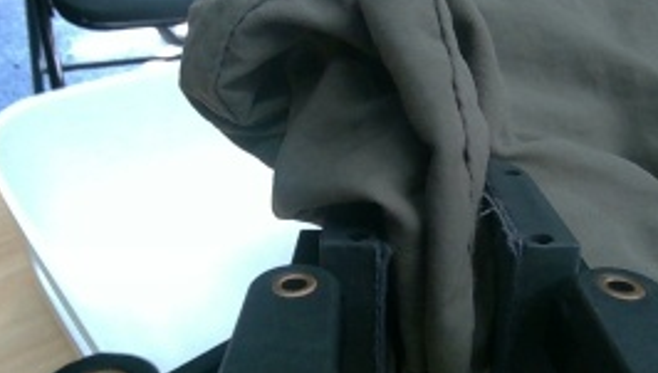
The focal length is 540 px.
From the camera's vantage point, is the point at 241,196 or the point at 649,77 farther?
the point at 241,196

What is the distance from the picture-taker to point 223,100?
0.096m

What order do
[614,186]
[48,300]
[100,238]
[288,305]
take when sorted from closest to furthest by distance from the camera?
1. [288,305]
2. [614,186]
3. [48,300]
4. [100,238]

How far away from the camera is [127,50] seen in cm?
157.0

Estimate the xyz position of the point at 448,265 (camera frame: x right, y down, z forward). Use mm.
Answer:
(18, 12, 79)

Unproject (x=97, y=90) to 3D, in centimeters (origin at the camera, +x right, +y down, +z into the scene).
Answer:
(-11.4, -4.8, 27.6)

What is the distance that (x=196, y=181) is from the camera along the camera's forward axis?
0.353 m

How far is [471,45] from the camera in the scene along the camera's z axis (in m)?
0.105

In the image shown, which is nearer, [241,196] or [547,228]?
[547,228]

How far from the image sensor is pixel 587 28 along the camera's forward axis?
171 millimetres

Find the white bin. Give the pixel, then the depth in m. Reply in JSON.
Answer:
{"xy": [137, 223], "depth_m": 0.336}

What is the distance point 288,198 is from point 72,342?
0.227m

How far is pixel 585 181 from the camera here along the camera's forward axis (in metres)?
0.143

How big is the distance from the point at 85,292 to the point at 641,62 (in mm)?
282

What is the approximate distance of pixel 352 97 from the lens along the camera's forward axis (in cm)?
9.0

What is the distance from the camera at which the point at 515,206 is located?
0.084 metres

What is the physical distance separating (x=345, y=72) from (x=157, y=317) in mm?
238

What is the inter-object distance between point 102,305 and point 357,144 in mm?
249
